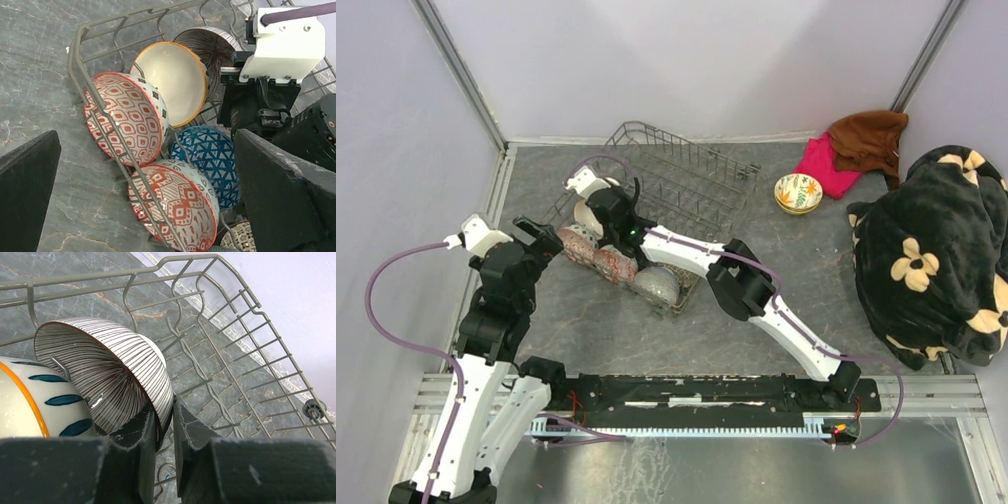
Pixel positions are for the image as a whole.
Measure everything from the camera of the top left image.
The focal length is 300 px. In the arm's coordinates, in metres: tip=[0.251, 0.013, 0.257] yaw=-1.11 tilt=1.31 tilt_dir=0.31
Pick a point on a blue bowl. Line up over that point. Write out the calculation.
Blue bowl: at (209, 153)
Where the gripper would land: (45, 187)
Offset right in the image ≈ 0.177 m
Offset up in the image ≈ 0.041 m
Image right, in the arm's axes = (cos(yaw), sin(yaw)) = (cos(-1.11), sin(-1.11)) = (0.445, -0.896)
Image up, in the arm's axes = (-sin(yaw), cos(yaw)) = (0.896, 0.445)
Move = offset right × image right + offset up × image up = 0.177 × (0.445, -0.896) + 0.041 × (0.896, 0.445) = (0.116, -0.140) m
Target = tip + move = (0.251, 0.013) + (0.116, -0.140) = (0.367, -0.127) m
Distance to move = √(0.116² + (-0.140)²) = 0.182 m
Lined up to begin with (within 0.02 m)? 0.182 ≥ 0.02, so no
